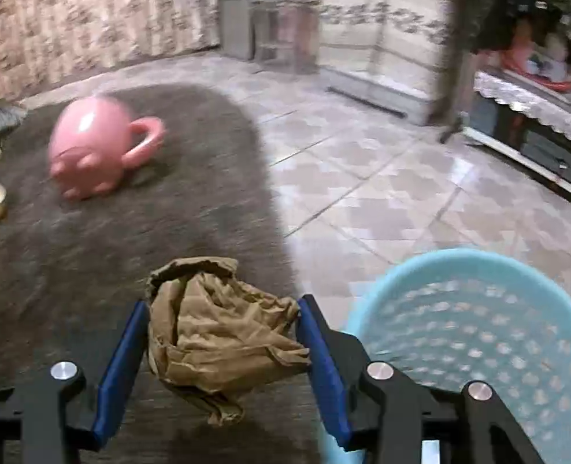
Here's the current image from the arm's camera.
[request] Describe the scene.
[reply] A gripper with blue fingers is around a crumpled brown wad above a dark surface. A pink mug lies farther back on that surface, and a light blue basket with holes is beside it. A tiled floor and some blurry furniture are in the background.
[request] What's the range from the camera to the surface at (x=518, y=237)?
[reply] 112.4 cm
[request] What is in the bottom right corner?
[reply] A light blue plastic basket.
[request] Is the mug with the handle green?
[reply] No, it's pink.
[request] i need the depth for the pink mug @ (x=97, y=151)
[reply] 24.3 cm
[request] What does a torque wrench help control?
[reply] How tightly a bolt is fastened.
